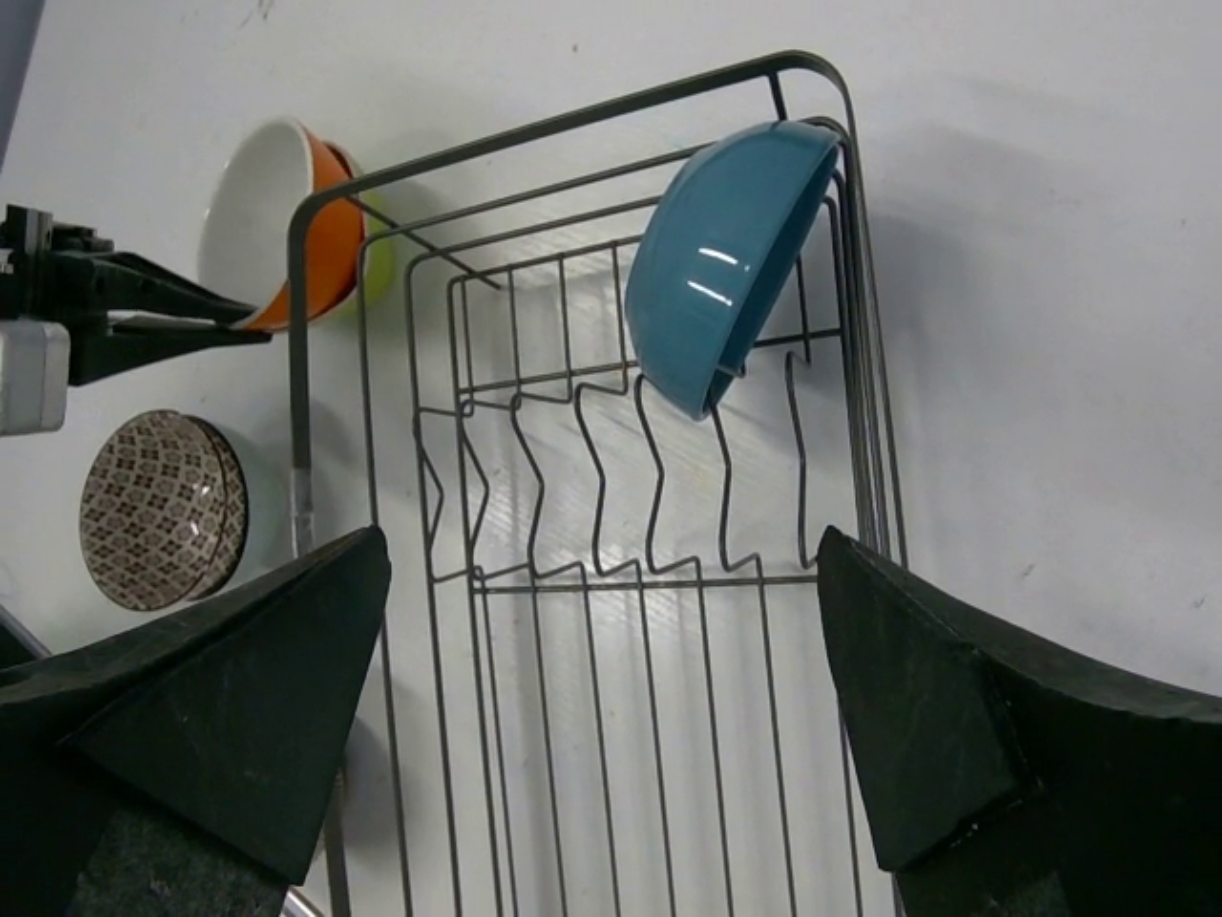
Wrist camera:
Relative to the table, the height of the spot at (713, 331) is 131mm.
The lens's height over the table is 365mm.
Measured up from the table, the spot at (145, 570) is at 65mm.
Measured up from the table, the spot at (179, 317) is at 109mm.
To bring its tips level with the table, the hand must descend 230mm.
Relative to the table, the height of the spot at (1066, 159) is 0mm.
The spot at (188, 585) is 76mm above the table.
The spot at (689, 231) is 132mm above the table.
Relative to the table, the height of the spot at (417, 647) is 0mm.
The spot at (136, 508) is 57mm above the table.
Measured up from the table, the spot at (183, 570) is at 72mm.
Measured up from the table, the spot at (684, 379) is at 117mm.
